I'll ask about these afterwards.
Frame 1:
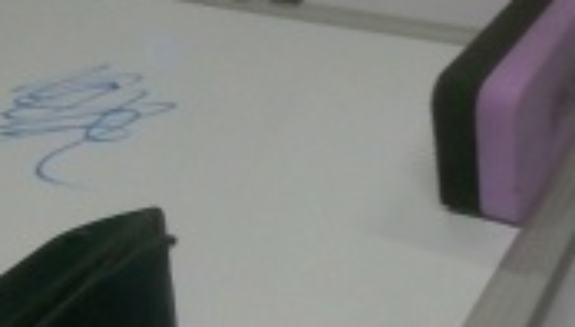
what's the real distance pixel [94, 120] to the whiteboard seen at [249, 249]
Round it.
Around 5 inches.

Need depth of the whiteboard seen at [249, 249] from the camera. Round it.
Around 10 inches.

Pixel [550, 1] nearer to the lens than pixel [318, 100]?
Yes.

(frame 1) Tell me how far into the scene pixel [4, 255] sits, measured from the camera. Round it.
Around 11 inches.

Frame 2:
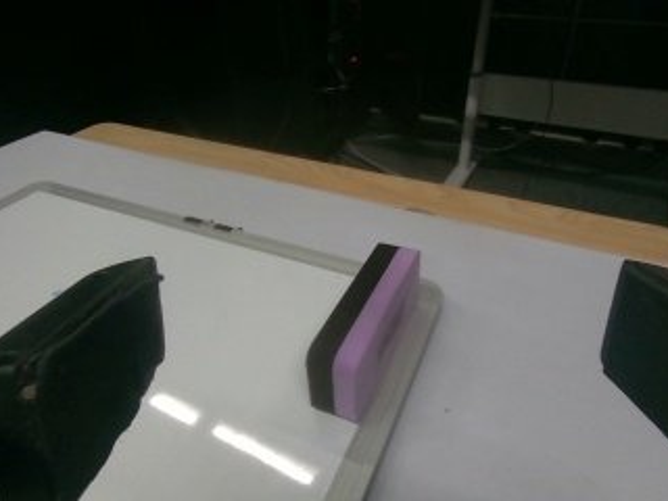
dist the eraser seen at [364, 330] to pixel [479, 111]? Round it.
Around 65 inches.

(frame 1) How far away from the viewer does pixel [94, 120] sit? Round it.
Around 13 inches.

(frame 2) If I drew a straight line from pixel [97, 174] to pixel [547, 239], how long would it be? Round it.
Around 19 inches.

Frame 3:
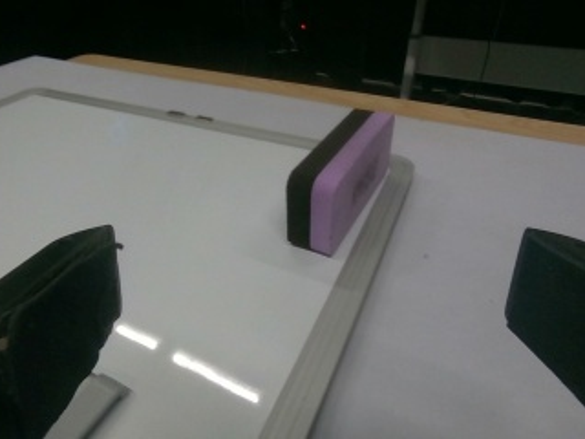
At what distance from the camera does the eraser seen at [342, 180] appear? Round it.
Around 8 inches.

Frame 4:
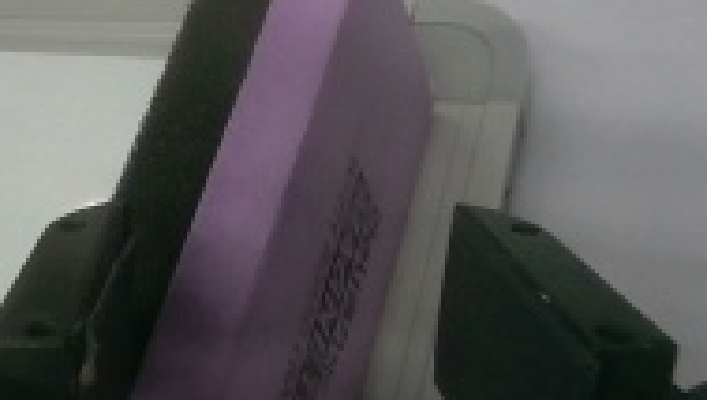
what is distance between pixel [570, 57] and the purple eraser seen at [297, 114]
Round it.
Around 4 inches.

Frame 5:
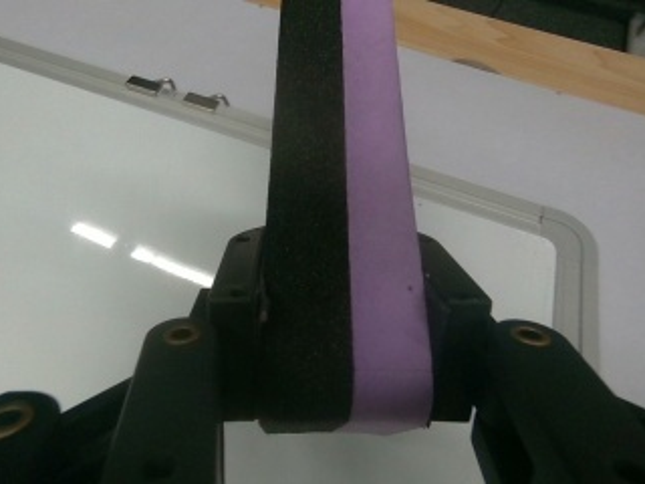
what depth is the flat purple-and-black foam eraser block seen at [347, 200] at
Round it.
Around 4 inches.

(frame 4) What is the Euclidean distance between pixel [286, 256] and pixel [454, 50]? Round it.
Around 4 inches.

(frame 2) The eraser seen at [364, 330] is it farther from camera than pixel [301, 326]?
No.

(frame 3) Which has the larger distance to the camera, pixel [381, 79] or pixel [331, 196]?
Pixel [381, 79].

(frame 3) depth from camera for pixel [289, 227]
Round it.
Around 9 inches.

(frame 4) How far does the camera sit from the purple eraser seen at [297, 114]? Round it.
Around 4 inches.

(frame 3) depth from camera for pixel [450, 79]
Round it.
Around 67 inches.

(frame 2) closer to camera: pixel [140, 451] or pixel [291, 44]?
Pixel [140, 451].

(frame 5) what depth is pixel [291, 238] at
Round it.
Around 3 inches.

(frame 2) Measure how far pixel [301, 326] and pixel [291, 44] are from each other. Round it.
Around 57 inches.

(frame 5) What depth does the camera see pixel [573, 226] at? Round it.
Around 8 inches.

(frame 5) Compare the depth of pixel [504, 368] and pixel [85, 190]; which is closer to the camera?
Pixel [504, 368].

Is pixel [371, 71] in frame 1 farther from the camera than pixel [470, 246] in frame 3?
Yes.

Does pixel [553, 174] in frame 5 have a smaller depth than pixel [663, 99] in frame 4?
No.

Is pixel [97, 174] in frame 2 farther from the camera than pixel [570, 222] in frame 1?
Yes.

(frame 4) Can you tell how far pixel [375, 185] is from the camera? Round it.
Around 5 inches.

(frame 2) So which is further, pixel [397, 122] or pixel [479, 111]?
Pixel [397, 122].

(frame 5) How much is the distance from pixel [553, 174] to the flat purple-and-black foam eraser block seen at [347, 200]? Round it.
Around 8 inches.

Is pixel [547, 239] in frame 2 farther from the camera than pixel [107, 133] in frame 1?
Yes.

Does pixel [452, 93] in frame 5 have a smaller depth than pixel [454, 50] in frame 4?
No.

